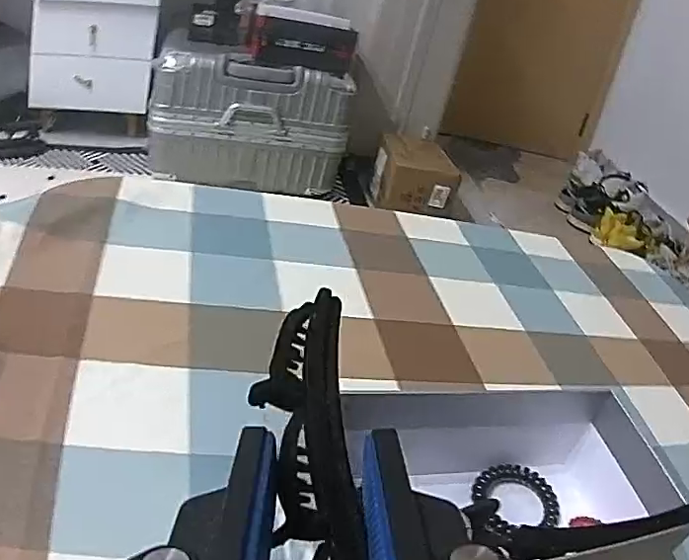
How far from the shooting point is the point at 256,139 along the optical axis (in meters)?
1.41

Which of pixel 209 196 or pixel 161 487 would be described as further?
pixel 209 196

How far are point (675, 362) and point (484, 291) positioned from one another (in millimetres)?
195

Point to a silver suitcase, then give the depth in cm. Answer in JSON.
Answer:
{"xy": [254, 119], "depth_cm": 139.4}

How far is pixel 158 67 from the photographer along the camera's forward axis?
1.30m

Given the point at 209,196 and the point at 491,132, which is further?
the point at 491,132

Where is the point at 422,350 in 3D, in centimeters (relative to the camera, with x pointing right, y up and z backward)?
(5.5, -4.9, -42.0)

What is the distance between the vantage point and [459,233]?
1.939 feet

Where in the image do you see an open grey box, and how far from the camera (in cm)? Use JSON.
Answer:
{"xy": [574, 415], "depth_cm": 32.0}

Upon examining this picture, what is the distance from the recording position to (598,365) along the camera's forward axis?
458 mm

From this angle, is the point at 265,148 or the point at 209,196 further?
the point at 265,148

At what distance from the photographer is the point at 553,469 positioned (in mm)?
342

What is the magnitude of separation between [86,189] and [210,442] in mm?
286

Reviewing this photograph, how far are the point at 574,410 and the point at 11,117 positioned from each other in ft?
5.52

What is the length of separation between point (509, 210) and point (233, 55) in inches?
38.06

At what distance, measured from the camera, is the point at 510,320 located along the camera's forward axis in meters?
0.48

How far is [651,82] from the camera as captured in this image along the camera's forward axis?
82.43 inches

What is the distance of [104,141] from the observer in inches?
61.97

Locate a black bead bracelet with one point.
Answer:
(520, 478)

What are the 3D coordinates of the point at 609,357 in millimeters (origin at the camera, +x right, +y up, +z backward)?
(222, -63, -473)
